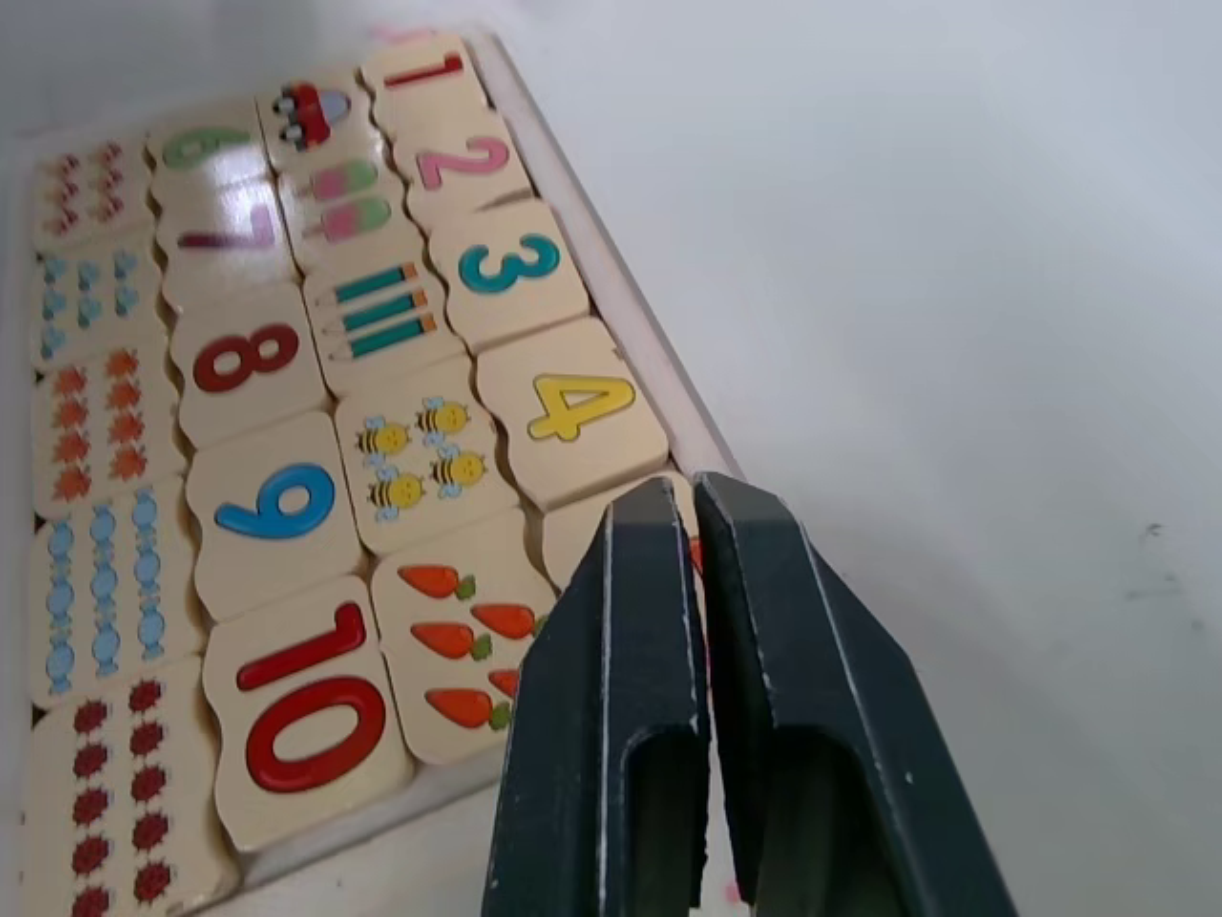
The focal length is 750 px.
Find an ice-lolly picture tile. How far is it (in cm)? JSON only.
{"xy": [294, 669], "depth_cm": 11.7}
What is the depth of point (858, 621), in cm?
7.0
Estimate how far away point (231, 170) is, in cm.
17.8
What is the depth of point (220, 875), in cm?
10.4
